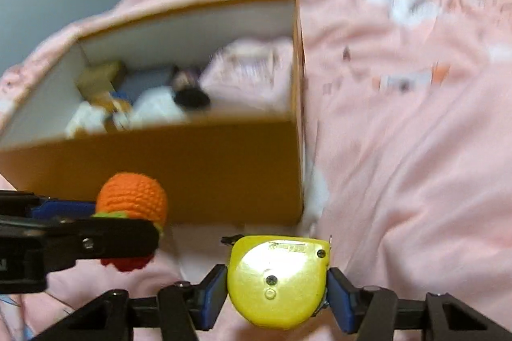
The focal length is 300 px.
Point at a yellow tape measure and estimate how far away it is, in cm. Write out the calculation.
Pixel: (275, 274)
Edges: (227, 278), (325, 286)
Apparent span = √((325 − 227)² + (286 − 278)²) = 98 px
True span ≈ 4.1 cm
Distance from the camera = focal length × true span / apparent span = 300 × 4.1 / 98 = 12.6 cm
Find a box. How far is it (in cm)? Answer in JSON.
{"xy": [221, 167], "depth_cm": 19.5}
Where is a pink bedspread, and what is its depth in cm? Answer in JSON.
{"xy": [457, 103], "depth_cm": 17.3}
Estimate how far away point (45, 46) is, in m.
0.490
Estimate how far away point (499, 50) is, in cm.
34.3
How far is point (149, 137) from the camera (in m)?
0.172
